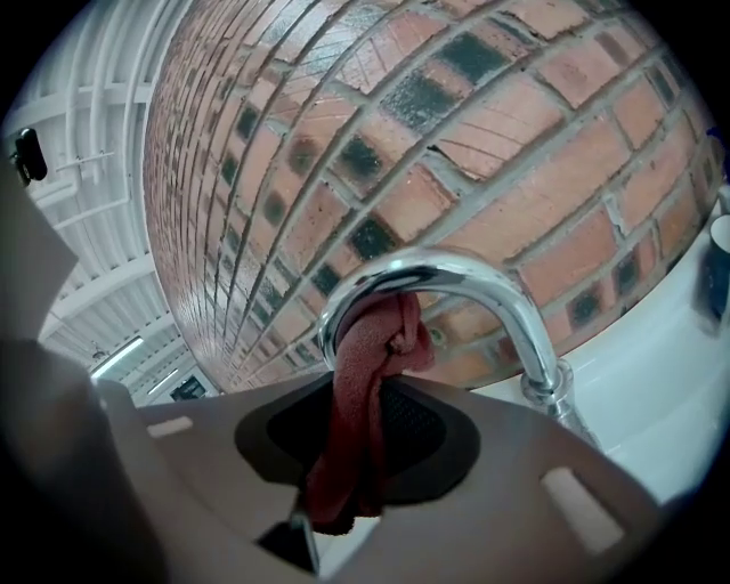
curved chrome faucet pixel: <479, 281>
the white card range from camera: No white card visible.
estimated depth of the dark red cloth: 8.0 cm.
